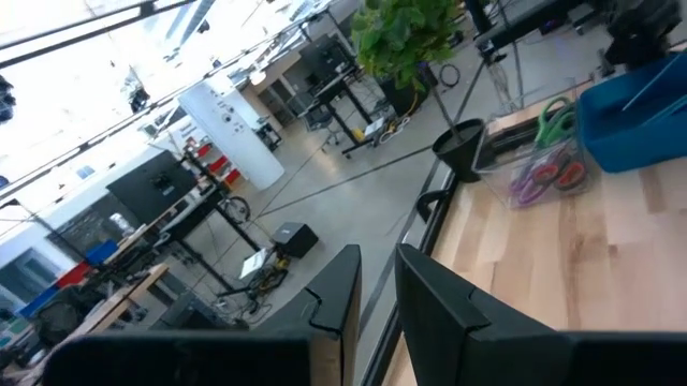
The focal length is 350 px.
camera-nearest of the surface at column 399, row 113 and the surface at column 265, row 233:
The surface at column 265, row 233
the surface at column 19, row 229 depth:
12 ft
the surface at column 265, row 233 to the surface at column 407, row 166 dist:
6 ft
